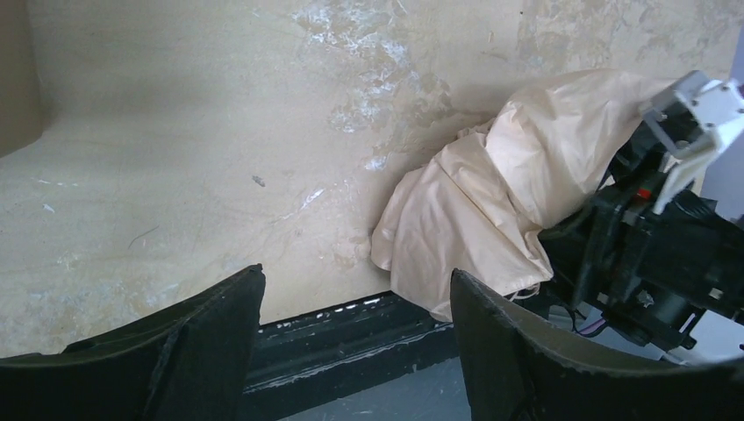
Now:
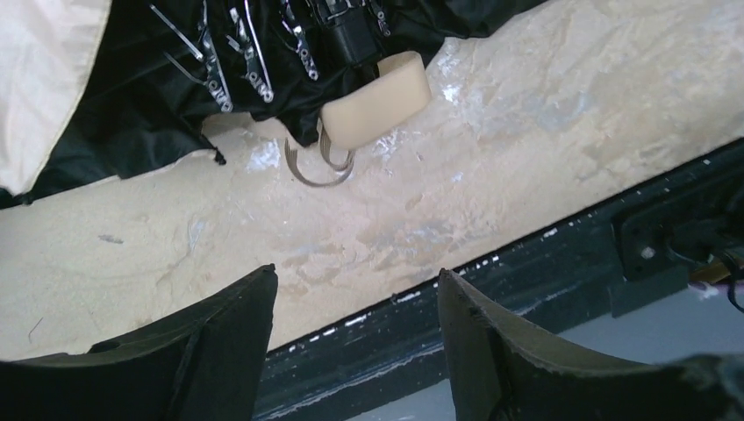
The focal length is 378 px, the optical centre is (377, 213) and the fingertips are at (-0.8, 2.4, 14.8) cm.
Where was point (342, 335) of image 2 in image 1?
[357, 312]
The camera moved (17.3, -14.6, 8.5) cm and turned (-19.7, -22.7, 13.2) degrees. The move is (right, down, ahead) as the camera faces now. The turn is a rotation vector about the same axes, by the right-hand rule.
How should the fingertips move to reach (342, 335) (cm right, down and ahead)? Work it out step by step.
In image 1: (357, 312)
Lens distortion: small
With the camera's turn undone = (357, 312) rotated by (19.7, 22.7, -13.2) degrees = (520, 165)
Shift in x = 520 - 342 = 178 px
Pixels from centre = 520 - 377 = 143 px
Depth = (focal length * move right - pixels from centre * move ahead) / shift = (378 * 17.3 - 143 * 8.5) / 178 = (6539.4 - 1215.5) / 178 = 5323.9 / 178 = 29.9 cm
Right of the camera = (x - centre x) * depth / focal length = (342 - 377) * 29.9 / 378 = -2.8 cm
Down from the camera = (y - centre y) * depth / focal length = (335 - 213) * 29.9 / 378 = 9.7 cm
Offset = (right, down, depth) - fingertips = (-2.8, 9.7, 29.9) - (-0.8, 2.4, 14.8) = (-2.0, 7.3, 15.1) cm
Between the fingers? no
